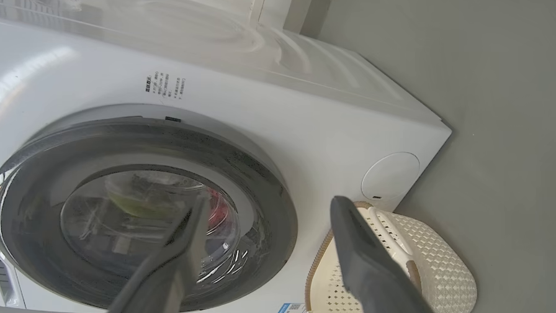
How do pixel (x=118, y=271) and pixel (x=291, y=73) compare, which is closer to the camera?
Pixel (x=291, y=73)
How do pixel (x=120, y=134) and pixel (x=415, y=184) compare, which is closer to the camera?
Pixel (x=120, y=134)
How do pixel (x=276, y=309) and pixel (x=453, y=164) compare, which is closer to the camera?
Pixel (x=453, y=164)
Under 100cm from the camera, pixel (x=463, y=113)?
Yep
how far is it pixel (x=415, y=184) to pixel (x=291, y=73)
31.0cm
